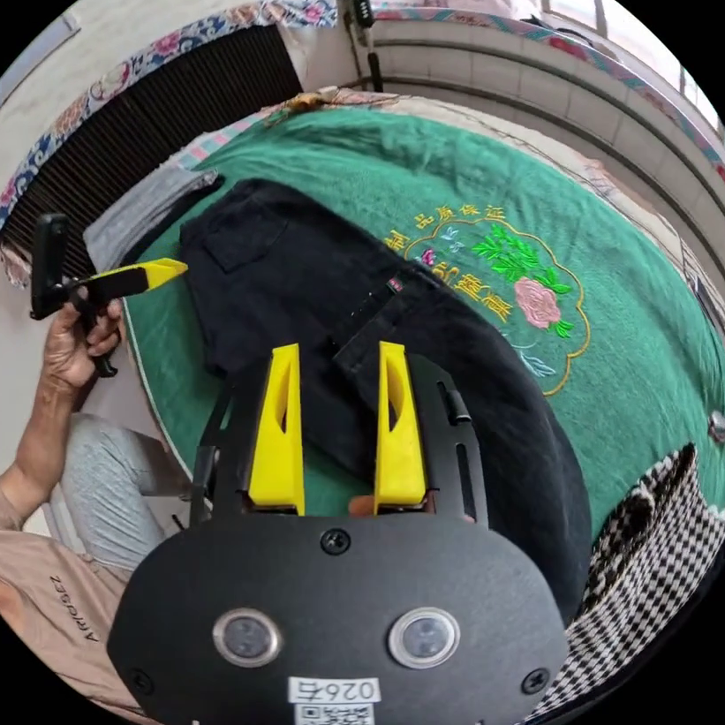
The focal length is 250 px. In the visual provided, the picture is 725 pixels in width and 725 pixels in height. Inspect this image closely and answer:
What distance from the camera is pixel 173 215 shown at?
0.477 meters

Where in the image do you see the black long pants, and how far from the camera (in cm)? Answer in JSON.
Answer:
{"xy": [332, 294], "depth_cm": 31.1}

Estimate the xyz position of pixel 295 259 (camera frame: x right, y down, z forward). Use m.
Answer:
(-0.097, -0.151, 0.336)

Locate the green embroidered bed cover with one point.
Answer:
(623, 347)

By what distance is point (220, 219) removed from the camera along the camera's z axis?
1.270 feet

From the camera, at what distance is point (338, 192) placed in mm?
391

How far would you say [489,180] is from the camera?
345mm

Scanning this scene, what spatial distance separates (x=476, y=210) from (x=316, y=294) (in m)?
0.295

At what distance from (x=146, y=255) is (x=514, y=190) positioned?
84.7 cm

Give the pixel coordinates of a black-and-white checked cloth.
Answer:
(650, 550)

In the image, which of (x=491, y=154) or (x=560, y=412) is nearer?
(x=560, y=412)

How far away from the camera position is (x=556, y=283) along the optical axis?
281mm

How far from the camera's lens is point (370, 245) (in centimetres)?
32.7

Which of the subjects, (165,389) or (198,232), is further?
(198,232)

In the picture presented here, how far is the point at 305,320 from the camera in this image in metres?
0.305

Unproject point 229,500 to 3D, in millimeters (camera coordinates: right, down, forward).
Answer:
(-35, 38, 56)

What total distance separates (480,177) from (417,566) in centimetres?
52.9

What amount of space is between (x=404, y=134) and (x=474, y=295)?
1.457ft

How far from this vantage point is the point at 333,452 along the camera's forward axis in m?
0.254

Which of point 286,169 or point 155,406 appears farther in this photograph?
point 286,169
